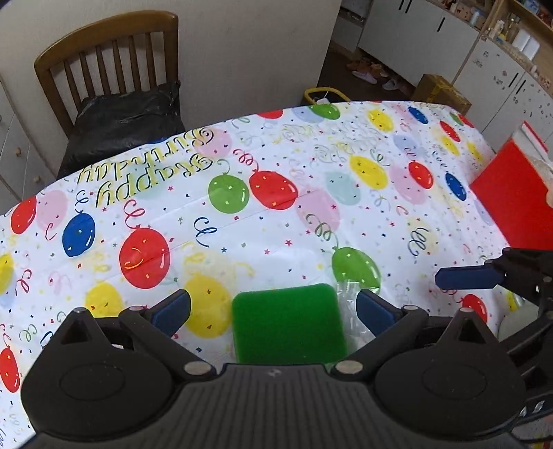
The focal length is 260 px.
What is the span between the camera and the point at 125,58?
568mm

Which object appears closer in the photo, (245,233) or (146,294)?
(146,294)

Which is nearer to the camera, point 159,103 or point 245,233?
point 245,233

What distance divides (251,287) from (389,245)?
135 mm

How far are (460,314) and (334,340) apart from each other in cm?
8.9

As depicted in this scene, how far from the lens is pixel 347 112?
31.8 cm

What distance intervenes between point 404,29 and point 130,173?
2387mm

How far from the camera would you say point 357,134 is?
29.9 centimetres

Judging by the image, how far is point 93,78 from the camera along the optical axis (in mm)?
563

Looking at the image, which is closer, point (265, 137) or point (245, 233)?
point (245, 233)

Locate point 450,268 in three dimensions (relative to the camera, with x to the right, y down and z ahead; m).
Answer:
(0.149, 0.033, 0.180)

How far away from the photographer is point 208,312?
17.7 centimetres

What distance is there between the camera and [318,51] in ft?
3.205

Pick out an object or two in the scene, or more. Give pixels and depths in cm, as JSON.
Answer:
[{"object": "balloon-print tablecloth", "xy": [311, 214], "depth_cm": 23.0}, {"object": "green sponge", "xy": [289, 323], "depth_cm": 15.1}]

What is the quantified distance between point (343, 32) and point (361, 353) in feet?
9.586

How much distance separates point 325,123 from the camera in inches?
11.71

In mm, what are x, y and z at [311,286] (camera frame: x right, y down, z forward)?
(25, 37, 166)

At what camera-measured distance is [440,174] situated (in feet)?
0.977
